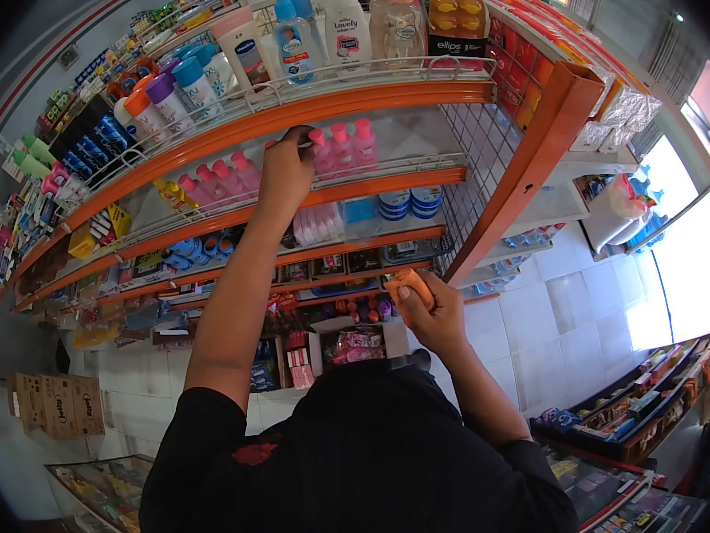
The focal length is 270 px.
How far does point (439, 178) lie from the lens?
1.595ft

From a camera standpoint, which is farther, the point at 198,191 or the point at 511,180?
the point at 198,191

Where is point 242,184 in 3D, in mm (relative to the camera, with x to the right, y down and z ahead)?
(-207, -151, 460)

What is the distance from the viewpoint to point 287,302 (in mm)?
1187

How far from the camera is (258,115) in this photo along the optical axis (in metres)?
0.310

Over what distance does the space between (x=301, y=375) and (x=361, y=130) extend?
1152 mm

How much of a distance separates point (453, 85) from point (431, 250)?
0.668 meters

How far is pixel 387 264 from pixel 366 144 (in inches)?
21.12

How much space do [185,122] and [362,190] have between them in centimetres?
33.4

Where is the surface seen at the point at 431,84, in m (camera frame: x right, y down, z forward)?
(0.101, -0.243, 0.297)

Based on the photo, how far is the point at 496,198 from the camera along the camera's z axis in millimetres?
450

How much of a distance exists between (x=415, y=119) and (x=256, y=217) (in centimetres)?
40.6

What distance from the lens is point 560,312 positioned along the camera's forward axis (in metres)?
1.429

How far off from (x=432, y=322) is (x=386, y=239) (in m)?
0.388

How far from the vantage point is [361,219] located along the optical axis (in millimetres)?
722

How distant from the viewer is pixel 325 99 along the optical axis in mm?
307

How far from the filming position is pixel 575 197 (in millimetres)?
582

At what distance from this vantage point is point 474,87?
295mm

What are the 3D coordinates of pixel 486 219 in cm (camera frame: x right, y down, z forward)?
(27.1, -9.9, 51.6)
